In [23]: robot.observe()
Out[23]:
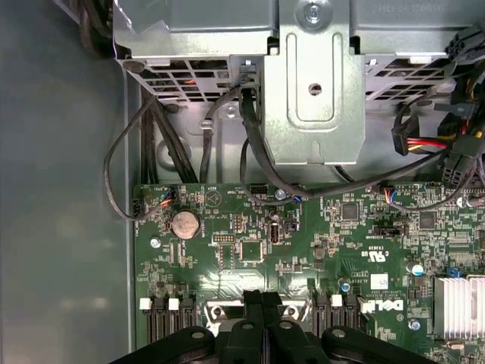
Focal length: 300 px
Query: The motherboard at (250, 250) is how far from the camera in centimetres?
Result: 22.6
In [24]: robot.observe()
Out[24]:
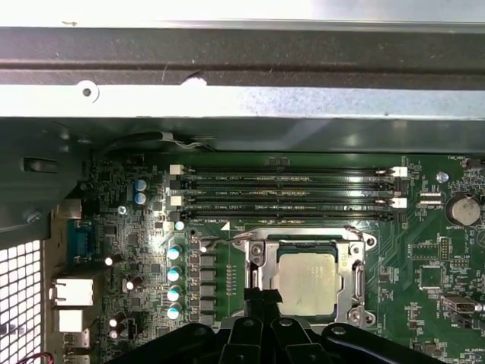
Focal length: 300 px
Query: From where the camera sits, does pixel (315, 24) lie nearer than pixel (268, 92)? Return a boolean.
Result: False
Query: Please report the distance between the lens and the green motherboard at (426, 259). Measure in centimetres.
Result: 21.5
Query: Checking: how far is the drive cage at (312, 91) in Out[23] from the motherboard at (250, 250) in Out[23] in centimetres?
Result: 12.9
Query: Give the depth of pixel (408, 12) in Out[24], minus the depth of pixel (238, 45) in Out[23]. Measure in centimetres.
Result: 8.6
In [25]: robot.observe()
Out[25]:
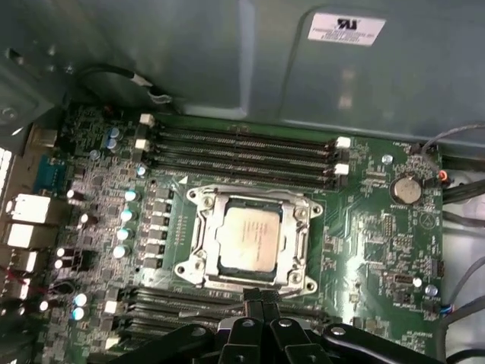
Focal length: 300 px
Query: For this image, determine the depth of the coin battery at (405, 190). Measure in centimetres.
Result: 22.4
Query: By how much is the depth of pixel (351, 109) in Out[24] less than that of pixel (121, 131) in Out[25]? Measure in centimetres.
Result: 17.3
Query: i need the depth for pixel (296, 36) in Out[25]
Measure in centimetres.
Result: 14.2
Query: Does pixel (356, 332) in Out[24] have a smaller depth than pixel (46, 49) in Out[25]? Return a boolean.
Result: True
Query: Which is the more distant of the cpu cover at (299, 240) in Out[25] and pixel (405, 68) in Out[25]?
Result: cpu cover at (299, 240) in Out[25]
